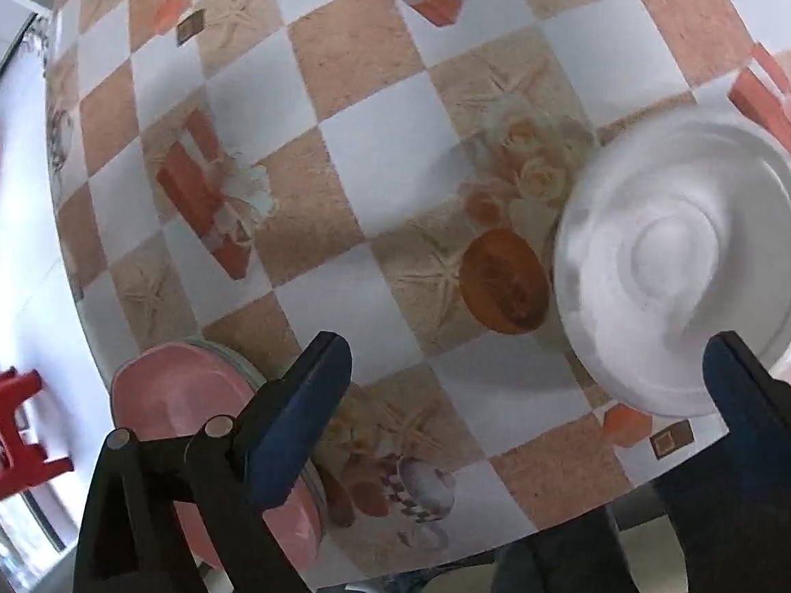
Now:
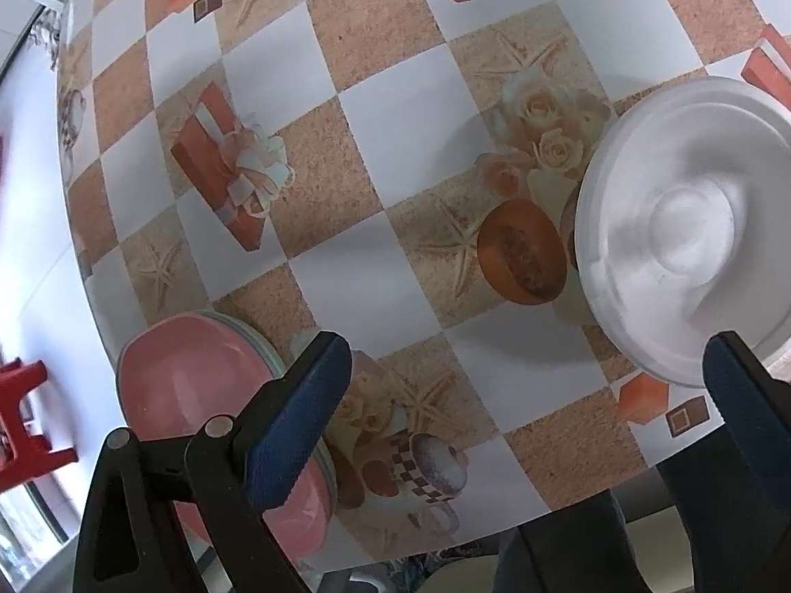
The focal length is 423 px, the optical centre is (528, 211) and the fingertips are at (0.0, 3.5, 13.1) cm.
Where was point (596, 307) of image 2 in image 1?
[575, 341]
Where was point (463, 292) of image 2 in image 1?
[446, 322]
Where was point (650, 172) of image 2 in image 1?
[633, 202]
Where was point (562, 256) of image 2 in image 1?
[544, 285]
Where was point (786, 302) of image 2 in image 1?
[775, 321]
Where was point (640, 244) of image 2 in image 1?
[623, 272]
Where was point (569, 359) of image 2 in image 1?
[552, 386]
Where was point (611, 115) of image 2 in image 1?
[593, 143]
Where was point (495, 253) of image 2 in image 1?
[477, 283]
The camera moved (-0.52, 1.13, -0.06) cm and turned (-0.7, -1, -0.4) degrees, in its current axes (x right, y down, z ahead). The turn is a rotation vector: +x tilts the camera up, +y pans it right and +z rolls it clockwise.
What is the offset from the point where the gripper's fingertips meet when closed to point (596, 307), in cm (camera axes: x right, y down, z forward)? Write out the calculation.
Match in image 1: (575, 341)
Lens distortion: too large to triangulate
Depth ≈ 14.9 cm
Right of the camera = (x − centre x) × depth ÷ focal length = (596 − 528) × 14.9 ÷ 423 = 2.4 cm
Down from the camera = (y − centre y) × depth ÷ focal length = (307 − 211) × 14.9 ÷ 423 = 3.4 cm
Offset = (right, down, depth) − fingertips = (2.4, 3.4, 14.9) − (0.0, 3.5, 13.1) = (2.4, -0.1, 1.8) cm
Between the fingers? no
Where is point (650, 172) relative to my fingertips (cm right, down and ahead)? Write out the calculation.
Match in image 1: (633, 202)
Lens distortion: small
Corrected for the turn = (633, 202) rotated by (0.7, 1, 0.4) degrees = (641, 198)
Shift in y = 198 − 172 = 26 px
Pixels from centre = 198 − 211 = -13 px
Depth = (focal length × move down − pixels from centre × move ahead) ÷ shift = (423 × 1.13 − (-13) × (-0.06)) ÷ 26 = (477.99 − 0.78) ÷ 26 = 477.21 ÷ 26 = 18.4 cm
Right of the camera = (x − centre x) × depth ÷ focal length = (650 − 528) × 18.4 ÷ 423 = 5.3 cm
Down from the camera = (y − centre y) × depth ÷ focal length = (172 − 211) × 18.4 ÷ 423 = -1.7 cm
Offset = (right, down, depth) − fingertips = (5.3, -1.7, 18.4) − (0.0, 3.5, 13.1) = (5.3, -5.2, 5.3) cm
Between the fingers? no
